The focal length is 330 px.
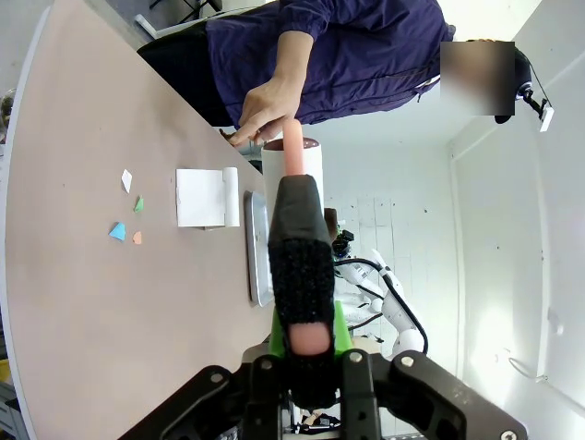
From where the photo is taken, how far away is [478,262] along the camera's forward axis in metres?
3.358

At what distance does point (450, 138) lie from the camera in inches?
153.60

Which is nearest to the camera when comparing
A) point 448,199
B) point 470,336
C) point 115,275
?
point 115,275

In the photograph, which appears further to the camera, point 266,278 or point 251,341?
point 266,278

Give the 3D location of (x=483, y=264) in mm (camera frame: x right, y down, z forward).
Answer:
(2103, 472, 3245)

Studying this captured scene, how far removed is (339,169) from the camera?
4.316 metres

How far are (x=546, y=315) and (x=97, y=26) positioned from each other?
113.80 inches

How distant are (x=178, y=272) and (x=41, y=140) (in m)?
0.336

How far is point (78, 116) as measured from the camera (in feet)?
1.018

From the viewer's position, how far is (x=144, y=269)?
1.442 feet

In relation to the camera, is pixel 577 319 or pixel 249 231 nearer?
pixel 249 231

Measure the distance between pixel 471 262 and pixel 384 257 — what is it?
3.644 ft

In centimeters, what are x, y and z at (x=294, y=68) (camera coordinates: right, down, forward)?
(0.3, -25.9, 53.2)

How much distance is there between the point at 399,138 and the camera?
13.450ft

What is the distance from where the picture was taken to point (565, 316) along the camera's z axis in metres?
1.714

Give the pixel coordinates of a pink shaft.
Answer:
(292, 150)

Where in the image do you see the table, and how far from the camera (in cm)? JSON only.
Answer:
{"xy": [62, 304], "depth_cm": 27.2}

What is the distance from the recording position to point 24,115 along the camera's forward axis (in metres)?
0.229

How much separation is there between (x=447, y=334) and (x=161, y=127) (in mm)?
4342
